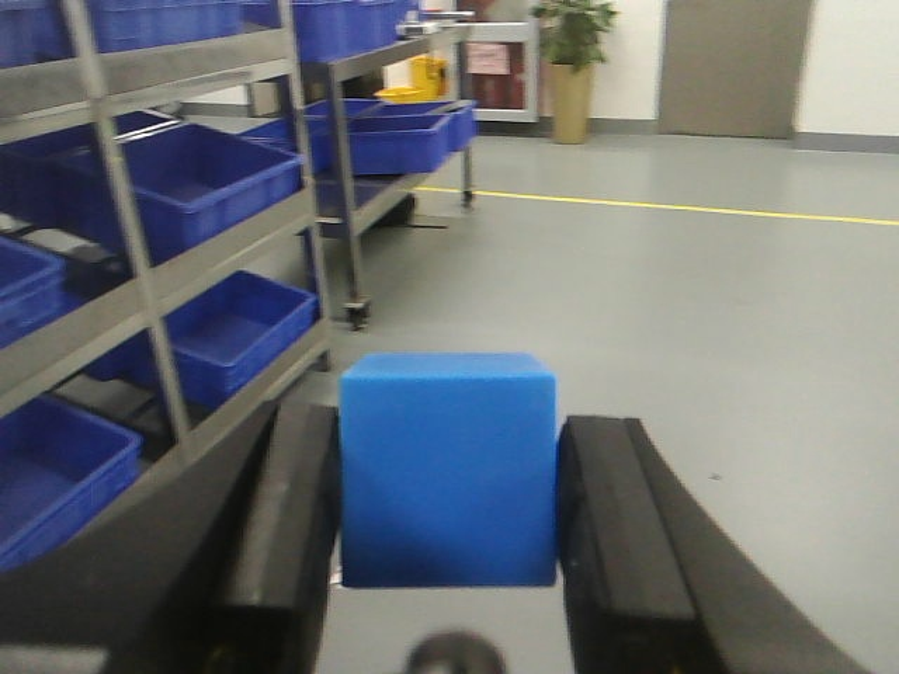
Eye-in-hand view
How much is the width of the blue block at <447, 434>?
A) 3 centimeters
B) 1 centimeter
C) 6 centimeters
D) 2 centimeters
A
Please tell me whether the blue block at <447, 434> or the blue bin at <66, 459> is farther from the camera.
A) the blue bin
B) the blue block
A
